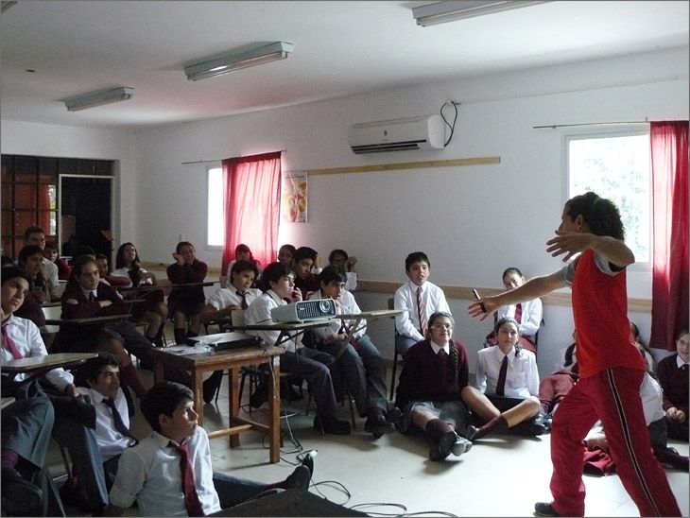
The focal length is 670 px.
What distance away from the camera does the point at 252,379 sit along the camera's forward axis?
4641 millimetres

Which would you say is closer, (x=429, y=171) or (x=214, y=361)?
(x=214, y=361)

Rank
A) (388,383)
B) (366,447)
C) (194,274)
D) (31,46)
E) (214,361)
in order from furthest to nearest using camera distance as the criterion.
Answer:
1. (194,274)
2. (388,383)
3. (31,46)
4. (366,447)
5. (214,361)

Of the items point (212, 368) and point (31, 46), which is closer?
point (212, 368)

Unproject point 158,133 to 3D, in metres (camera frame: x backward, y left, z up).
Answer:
(-8.30, 2.32, 1.56)

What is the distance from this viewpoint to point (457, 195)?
5.33 meters

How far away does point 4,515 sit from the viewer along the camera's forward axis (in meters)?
2.12

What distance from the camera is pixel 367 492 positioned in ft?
9.66

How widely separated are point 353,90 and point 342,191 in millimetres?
941

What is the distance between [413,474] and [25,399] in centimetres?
175

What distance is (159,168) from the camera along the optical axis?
8.40m

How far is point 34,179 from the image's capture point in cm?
767

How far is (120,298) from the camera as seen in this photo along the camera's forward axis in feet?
14.3

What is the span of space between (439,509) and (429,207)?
10.3 feet

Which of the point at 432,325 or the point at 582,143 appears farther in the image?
the point at 582,143

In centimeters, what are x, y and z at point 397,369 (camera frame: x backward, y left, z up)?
(-533, -42, -88)

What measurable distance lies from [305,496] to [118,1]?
232cm

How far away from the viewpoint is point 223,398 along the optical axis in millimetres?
4734

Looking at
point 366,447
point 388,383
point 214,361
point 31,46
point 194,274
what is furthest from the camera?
point 194,274

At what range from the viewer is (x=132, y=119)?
7512mm

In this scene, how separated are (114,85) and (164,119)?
194 cm

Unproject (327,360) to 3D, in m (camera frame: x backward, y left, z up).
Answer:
(-4.12, 0.11, -0.63)

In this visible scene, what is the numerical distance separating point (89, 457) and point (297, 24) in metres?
2.21
